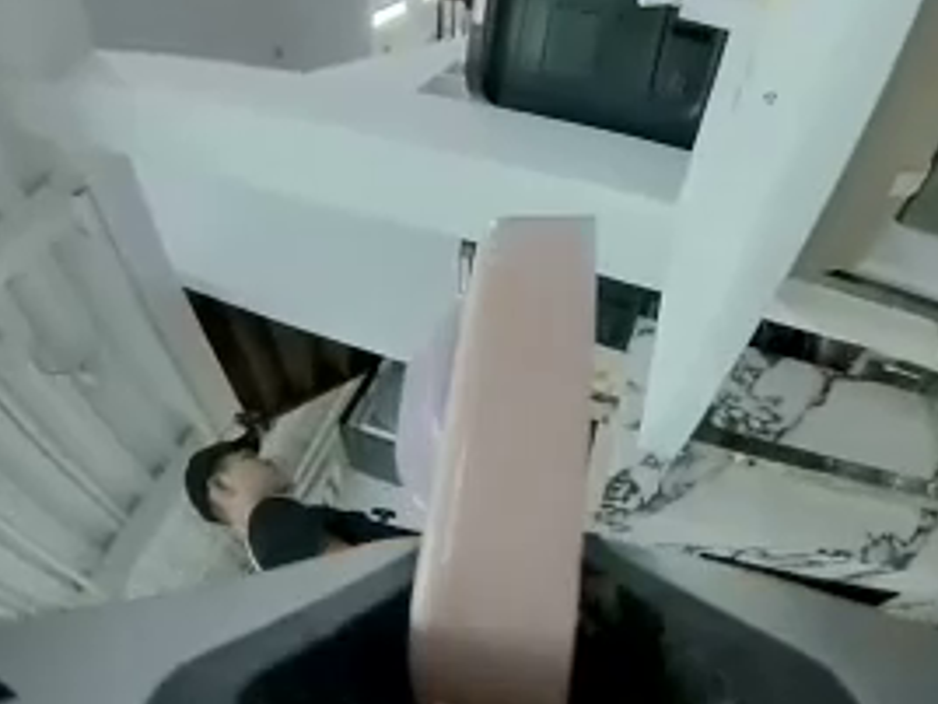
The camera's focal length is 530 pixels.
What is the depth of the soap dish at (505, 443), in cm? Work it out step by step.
Actual size: about 2.7 cm
Edge pixels: (433, 476), (587, 488)
Size in pixels = sqrt((587 - 433)^2 + (488 - 476)^2) = 154 px
Depth = focal length * actual size / size in pixels = 530 * 2.7 / 154 = 9.3 cm
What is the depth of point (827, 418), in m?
1.058
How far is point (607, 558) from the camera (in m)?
0.086
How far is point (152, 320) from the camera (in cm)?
205.0
